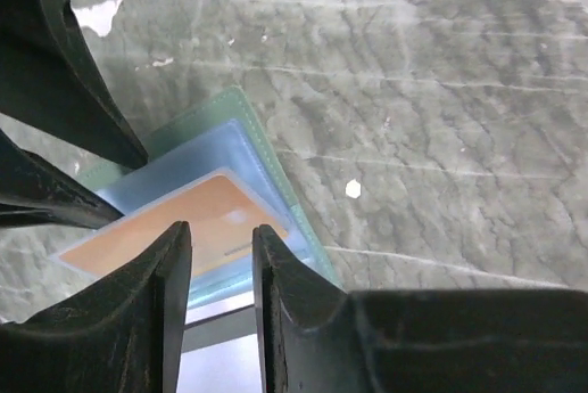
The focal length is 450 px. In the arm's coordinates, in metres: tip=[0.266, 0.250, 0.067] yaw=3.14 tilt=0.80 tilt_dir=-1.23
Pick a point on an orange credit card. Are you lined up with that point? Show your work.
Orange credit card: at (223, 213)
Spot straight below the gripper: (260, 205)
Offset right in the image ≈ -0.014 m
Offset up in the image ≈ -0.003 m
Image right, in the arm's axes = (cos(yaw), sin(yaw)) = (cos(3.14), sin(3.14)) = (-1.000, 0.002)
Image up, in the arm's axes = (-sin(yaw), cos(yaw)) = (-0.002, -1.000)
Move = offset right × image right + offset up × image up = -0.014 × (-1.000, 0.002) + (-0.003) × (-0.002, -1.000) = (0.014, 0.003) m
New position = tip + move = (0.266, 0.250) + (0.014, 0.003) = (0.280, 0.253) m
Length of the move = √(0.014² + 0.003²) = 0.014 m
Lined up (within 0.02 m)? 0.014 < 0.02, so yes
